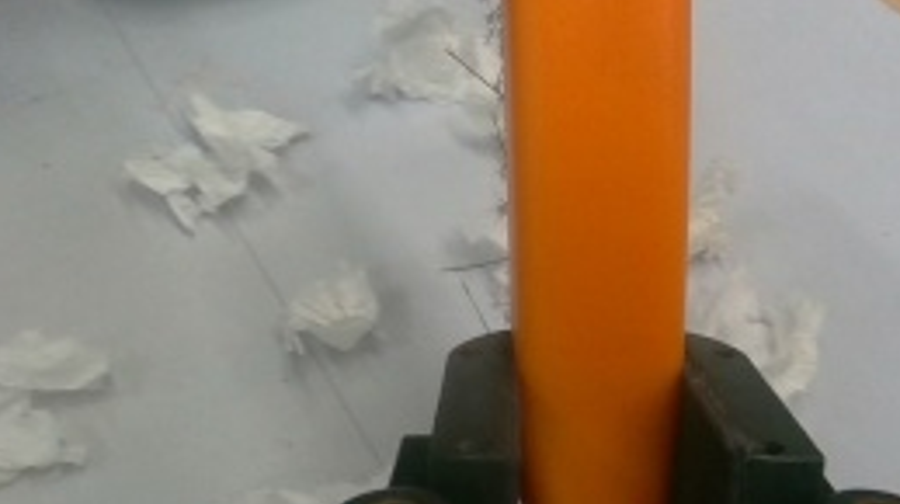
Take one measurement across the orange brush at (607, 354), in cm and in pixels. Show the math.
True size ≈ 2.1 cm
Endpoints: (516, 354), (682, 354)
Apparent size = 682 - 516 = 166 px
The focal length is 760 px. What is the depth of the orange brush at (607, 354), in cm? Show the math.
Distance from the camera = focal length * true size / apparent size = 760 * 2.1 / 166 = 9.6 cm
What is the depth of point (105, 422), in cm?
23.7
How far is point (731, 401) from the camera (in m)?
0.09
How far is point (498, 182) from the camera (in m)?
0.29
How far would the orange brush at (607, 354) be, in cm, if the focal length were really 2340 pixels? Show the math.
Distance from the camera = focal length * true size / apparent size = 2340 * 2.1 / 166 = 29.6 cm
